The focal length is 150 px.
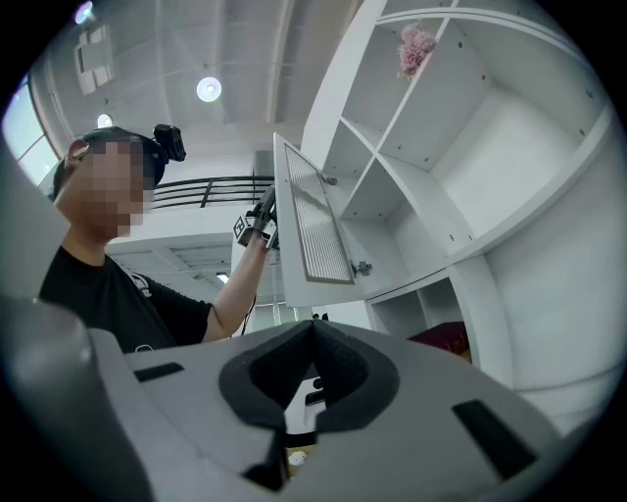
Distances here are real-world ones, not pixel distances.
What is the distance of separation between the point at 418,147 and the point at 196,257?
3439 mm

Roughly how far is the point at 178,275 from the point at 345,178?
3813 millimetres

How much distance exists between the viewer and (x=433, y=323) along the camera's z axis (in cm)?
39.3

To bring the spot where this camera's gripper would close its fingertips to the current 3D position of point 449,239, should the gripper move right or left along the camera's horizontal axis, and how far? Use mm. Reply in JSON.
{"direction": "right", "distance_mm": 258}

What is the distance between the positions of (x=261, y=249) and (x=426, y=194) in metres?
0.426

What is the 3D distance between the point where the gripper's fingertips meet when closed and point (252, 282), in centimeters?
29.7

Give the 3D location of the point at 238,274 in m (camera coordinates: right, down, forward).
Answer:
(-0.189, 0.065, 0.352)

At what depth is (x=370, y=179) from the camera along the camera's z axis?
0.409m

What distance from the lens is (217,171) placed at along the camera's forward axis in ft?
8.501

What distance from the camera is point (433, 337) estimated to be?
0.282 m

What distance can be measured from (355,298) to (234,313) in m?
0.333

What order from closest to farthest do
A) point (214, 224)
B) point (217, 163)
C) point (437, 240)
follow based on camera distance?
point (437, 240) < point (214, 224) < point (217, 163)

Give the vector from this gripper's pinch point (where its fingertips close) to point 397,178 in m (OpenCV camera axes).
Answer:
(0.192, -0.205, 0.172)

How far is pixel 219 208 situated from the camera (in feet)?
5.968

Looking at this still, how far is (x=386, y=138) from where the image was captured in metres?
0.292

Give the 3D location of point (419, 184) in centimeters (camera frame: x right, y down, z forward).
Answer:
(26.0, -15.5, 29.5)

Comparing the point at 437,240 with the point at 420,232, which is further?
the point at 420,232

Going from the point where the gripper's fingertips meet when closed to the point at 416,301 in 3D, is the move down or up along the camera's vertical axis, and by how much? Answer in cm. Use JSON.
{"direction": "down", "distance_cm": 13.3}

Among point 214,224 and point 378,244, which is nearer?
point 378,244

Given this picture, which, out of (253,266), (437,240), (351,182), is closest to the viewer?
(437,240)

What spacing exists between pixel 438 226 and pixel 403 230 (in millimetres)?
338

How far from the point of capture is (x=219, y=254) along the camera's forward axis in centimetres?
259.7

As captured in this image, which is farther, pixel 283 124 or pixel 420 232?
pixel 283 124

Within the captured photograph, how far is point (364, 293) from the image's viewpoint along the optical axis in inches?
16.94

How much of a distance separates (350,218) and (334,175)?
282 mm

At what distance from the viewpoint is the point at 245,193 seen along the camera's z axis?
233.3 cm

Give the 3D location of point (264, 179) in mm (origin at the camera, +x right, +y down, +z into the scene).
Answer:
(-902, -1285, 2542)
